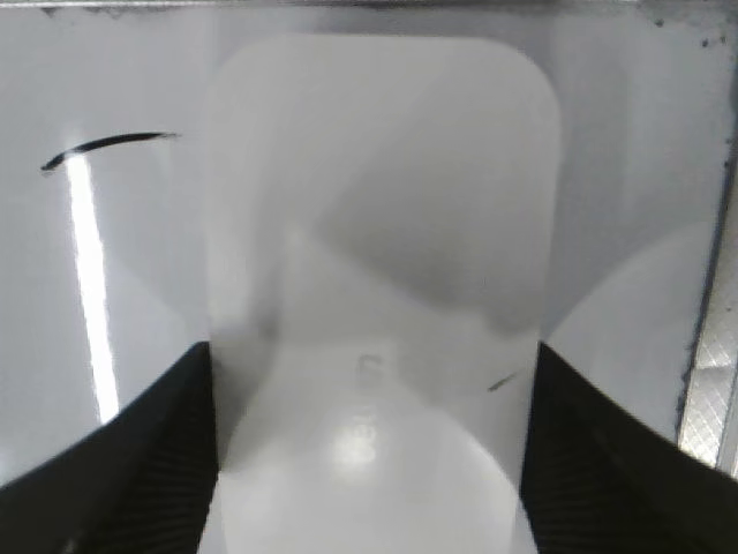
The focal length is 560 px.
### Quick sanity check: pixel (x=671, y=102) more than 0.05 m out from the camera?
yes

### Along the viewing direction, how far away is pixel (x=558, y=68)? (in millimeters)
106 mm

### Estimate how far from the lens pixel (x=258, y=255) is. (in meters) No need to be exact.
0.10 m

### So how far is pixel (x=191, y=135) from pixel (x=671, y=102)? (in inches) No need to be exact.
4 in

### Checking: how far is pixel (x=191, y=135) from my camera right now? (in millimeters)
118 mm

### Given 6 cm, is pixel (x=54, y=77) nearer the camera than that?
no

